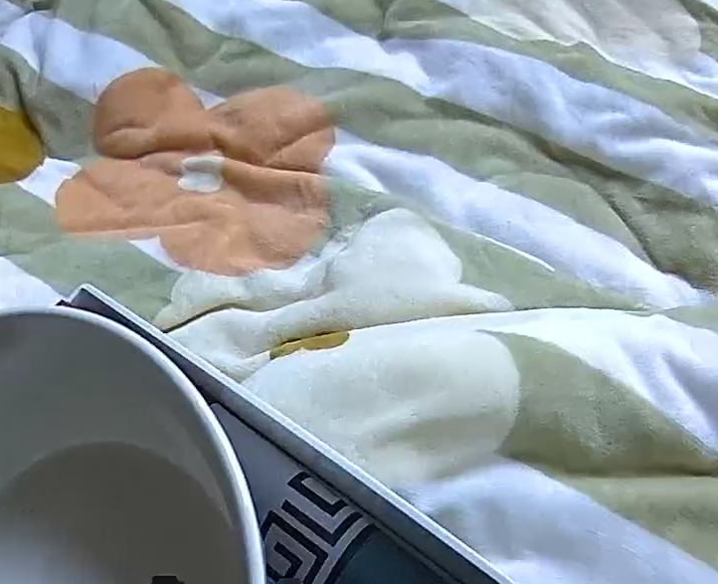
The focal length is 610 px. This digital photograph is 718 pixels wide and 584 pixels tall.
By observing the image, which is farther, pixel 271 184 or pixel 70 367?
pixel 271 184

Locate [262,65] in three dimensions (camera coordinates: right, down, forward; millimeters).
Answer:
(-79, -216, 547)

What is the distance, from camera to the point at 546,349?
12.94 inches

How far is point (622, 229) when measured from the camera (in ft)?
1.369

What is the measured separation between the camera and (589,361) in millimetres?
323

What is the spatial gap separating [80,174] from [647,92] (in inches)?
19.29

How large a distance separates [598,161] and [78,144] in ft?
1.451

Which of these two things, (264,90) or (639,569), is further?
(264,90)

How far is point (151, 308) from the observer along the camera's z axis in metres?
0.400

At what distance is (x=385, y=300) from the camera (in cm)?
38.8

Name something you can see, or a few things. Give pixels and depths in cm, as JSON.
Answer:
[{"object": "floral quilt", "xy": [468, 160], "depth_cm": 46.3}]

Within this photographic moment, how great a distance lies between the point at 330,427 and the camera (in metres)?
0.329

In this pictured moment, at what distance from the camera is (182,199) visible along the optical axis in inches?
19.17

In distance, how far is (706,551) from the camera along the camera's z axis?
0.908 feet

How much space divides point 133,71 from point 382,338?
376 millimetres

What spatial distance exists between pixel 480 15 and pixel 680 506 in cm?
43.8

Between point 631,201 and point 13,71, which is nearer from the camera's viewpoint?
point 631,201

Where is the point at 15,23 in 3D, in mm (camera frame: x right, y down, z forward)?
(-357, -332, 575)
